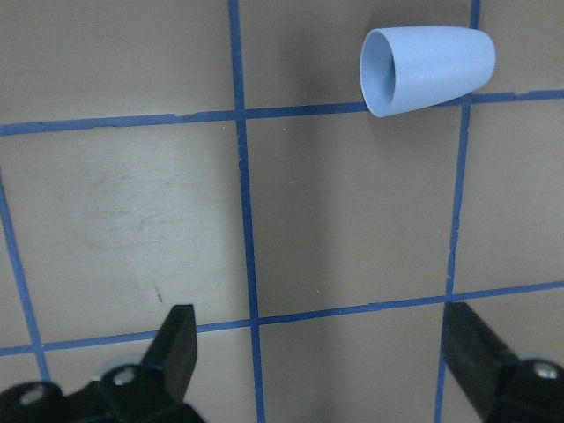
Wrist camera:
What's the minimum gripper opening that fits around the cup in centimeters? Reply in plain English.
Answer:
Edge to edge, the cup spans 6.8 centimeters.
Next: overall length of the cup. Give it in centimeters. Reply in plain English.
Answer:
The overall length of the cup works out to 12.0 centimeters.
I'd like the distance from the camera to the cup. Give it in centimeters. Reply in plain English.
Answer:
From the lens, the cup is about 34.8 centimeters away.
